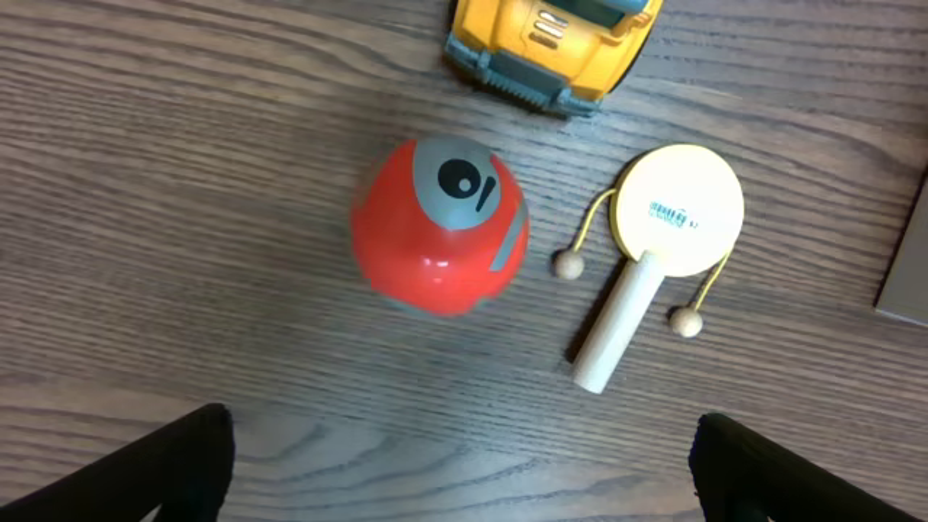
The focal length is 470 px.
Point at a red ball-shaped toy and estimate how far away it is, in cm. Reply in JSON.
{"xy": [440, 212], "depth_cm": 12.8}
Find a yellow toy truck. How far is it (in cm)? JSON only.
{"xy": [553, 50], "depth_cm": 13.6}
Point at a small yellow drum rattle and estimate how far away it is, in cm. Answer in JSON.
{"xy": [677, 200], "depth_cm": 17.8}
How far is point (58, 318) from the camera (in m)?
0.190
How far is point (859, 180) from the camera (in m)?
0.187
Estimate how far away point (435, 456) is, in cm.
20.5
